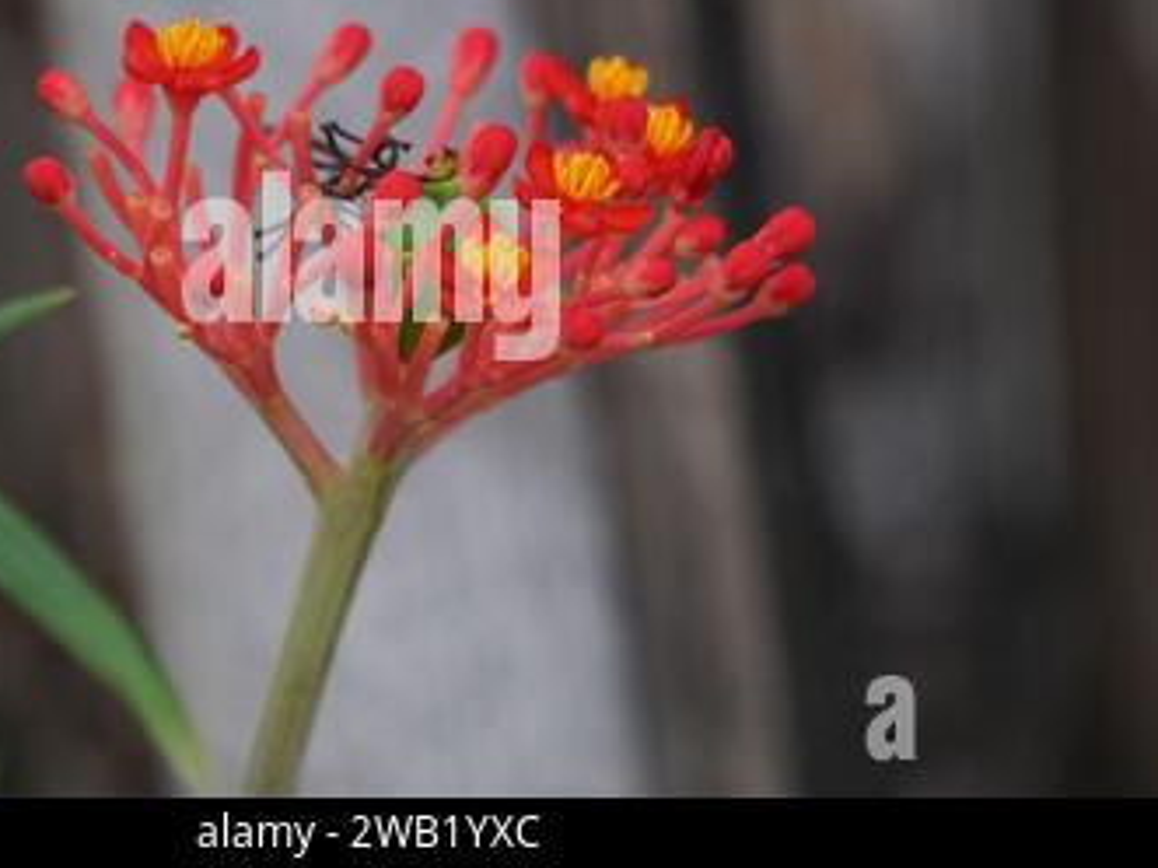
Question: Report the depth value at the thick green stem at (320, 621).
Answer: 321 millimetres

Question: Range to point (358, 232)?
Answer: 303 millimetres

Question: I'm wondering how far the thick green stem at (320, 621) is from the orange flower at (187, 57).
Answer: 47 millimetres

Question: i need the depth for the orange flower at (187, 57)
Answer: 310 millimetres

